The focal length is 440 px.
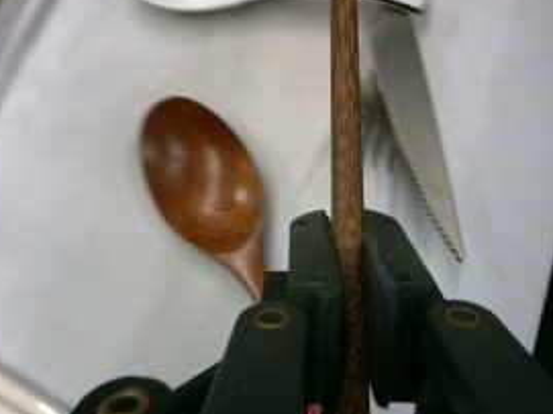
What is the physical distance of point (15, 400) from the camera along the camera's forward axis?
0.166 metres

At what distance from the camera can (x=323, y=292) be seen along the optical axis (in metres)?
0.078

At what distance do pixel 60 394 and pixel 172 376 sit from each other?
0.042m

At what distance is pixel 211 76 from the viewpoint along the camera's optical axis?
0.651 ft

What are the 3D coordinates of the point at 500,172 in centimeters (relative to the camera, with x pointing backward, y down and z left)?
(-17.9, -1.4, -9.4)

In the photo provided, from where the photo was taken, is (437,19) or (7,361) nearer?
(7,361)

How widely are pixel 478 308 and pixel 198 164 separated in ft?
0.392

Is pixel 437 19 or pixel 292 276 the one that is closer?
pixel 292 276

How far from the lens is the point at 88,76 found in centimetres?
20.2

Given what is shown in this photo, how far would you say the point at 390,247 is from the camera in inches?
3.52

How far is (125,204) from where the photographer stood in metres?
0.185

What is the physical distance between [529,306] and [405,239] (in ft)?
0.345

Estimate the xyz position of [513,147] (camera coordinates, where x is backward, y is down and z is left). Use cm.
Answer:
(-18.1, -2.5, -10.0)

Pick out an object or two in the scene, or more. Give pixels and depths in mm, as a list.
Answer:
- serrated knife (413, 115): 172 mm
- brown wooden chopstick (343, 94): 114 mm

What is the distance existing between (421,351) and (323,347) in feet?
0.056

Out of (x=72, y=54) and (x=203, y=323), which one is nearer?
(x=203, y=323)

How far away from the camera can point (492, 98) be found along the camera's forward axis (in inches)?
7.39

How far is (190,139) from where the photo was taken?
17.0cm
